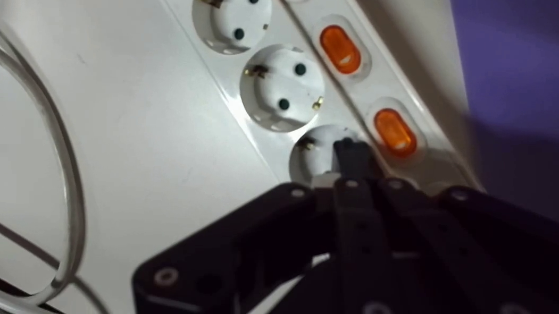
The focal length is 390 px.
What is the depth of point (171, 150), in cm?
24.4
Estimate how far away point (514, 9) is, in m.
0.175
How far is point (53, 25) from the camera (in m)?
0.258
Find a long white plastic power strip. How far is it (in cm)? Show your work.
Location: (307, 105)
Edge pixels: (228, 107), (364, 15)
Size in pixels = √((364 − 228)² + (107 − 15)²) = 164 px
Actual size ≈ 7.6 cm
Distance = focal length × actual size ÷ size in pixels = 390 × 7.6 ÷ 164 = 18.1 cm
